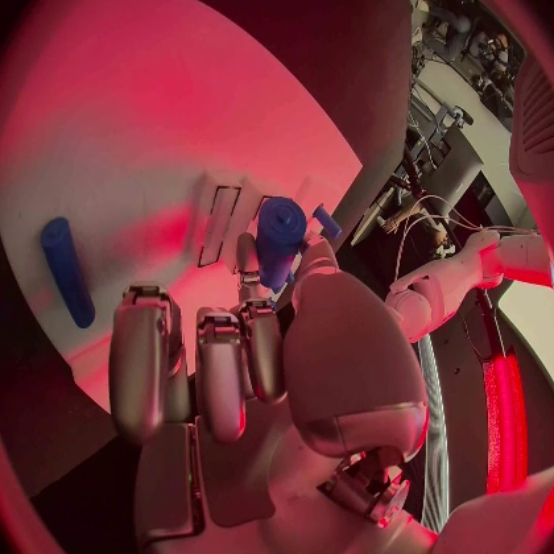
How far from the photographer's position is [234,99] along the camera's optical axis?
0.240 feet

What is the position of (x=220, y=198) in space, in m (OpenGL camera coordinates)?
(-0.033, 0.037, -0.097)

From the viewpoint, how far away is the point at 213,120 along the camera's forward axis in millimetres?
74

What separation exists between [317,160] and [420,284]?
0.296 metres

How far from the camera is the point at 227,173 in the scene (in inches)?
4.05

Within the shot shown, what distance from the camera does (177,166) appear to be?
77mm

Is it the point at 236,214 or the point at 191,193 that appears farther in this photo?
the point at 236,214

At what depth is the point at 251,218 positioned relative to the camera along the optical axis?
0.401 ft

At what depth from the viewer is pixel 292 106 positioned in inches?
3.91

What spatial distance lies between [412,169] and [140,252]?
85.0 cm

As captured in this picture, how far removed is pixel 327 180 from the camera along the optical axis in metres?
0.207

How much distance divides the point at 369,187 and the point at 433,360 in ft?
8.425

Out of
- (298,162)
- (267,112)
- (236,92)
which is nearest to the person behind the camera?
(236,92)

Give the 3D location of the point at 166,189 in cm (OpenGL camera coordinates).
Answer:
(-5.8, 3.7, -8.0)

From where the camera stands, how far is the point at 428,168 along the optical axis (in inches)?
36.70

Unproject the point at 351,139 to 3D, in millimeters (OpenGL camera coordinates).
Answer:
(89, 137, -183)

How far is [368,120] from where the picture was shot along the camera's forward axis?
179 mm

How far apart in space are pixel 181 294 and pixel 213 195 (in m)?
0.086

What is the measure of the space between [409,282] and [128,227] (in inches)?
16.18

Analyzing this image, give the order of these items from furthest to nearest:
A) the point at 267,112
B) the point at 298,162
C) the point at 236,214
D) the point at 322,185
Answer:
the point at 322,185
the point at 298,162
the point at 236,214
the point at 267,112

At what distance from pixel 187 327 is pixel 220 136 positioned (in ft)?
0.542

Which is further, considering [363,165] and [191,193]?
[363,165]

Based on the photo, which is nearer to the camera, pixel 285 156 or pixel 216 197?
pixel 216 197
